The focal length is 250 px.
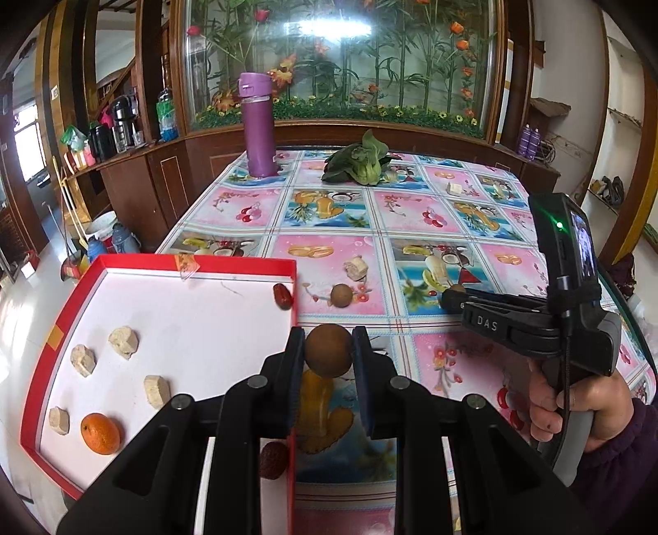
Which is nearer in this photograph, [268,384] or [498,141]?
[268,384]

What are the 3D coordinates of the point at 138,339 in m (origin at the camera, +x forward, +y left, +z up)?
(0.185, 0.178, -0.064)

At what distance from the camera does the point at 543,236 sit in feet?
0.37

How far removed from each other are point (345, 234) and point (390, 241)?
0.200ft

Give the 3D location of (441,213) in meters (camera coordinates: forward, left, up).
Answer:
(0.392, -0.197, 0.099)

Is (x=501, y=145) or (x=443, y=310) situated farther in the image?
(x=501, y=145)

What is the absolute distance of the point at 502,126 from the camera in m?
1.17

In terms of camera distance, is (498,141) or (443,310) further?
(498,141)

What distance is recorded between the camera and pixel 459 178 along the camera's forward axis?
1.699 ft

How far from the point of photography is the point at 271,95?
395mm

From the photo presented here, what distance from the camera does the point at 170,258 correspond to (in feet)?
0.79

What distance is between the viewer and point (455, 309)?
8.63 inches

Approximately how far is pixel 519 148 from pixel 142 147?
2.27 m

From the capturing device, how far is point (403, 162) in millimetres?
551

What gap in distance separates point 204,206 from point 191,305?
218 mm

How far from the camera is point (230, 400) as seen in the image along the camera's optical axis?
0.07 m

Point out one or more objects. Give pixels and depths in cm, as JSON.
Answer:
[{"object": "red tray", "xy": [230, 261], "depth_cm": 24.6}, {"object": "round brown fruit", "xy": [328, 350], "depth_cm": 10.6}]

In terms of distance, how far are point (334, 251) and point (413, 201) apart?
20.8cm
